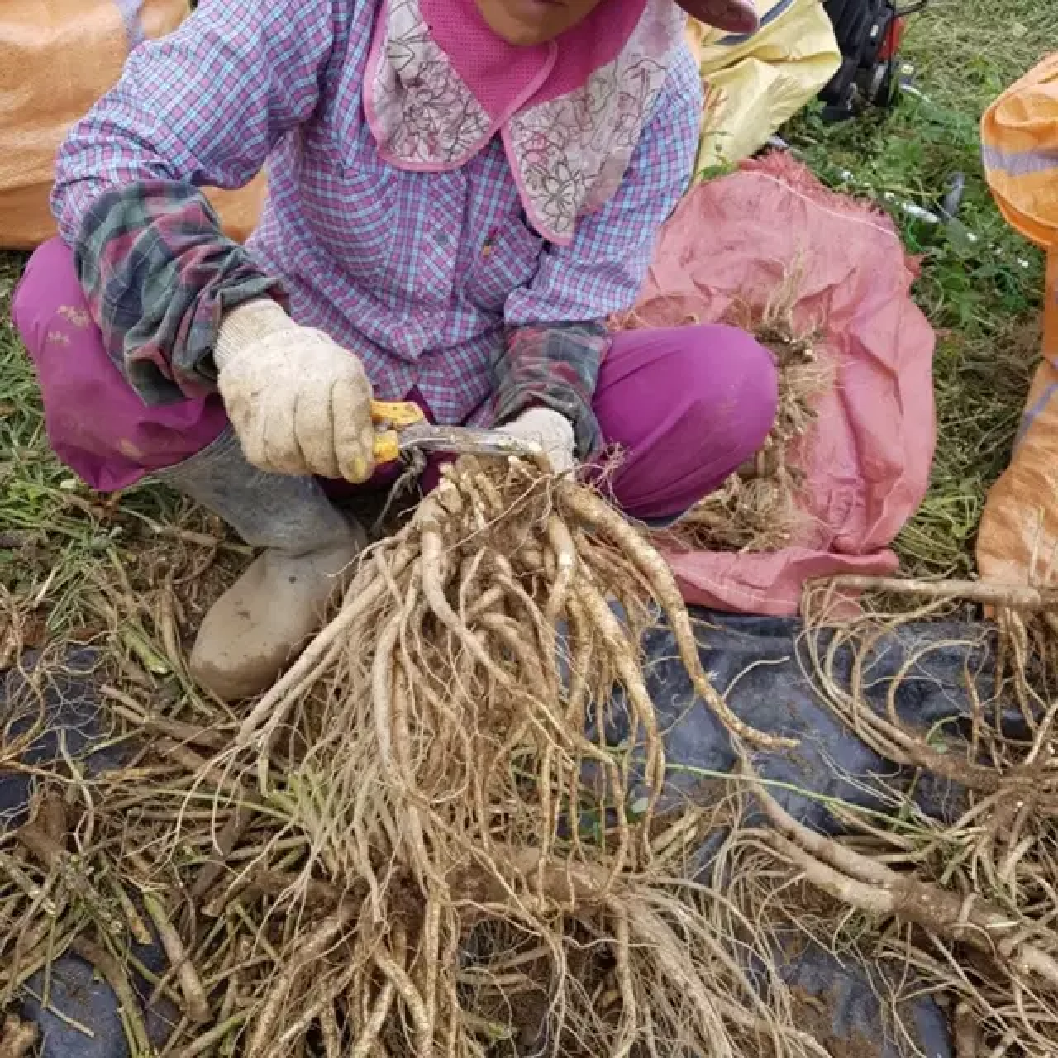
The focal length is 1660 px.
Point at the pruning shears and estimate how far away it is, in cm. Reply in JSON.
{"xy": [430, 437], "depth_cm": 133.1}
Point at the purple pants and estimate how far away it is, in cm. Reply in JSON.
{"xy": [635, 399], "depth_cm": 157.2}
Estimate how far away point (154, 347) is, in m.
1.30
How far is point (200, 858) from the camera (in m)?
1.44
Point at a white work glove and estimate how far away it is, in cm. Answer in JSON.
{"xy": [293, 395], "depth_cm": 126.9}
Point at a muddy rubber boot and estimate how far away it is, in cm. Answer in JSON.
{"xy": [271, 577], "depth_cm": 157.8}
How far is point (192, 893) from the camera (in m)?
1.43
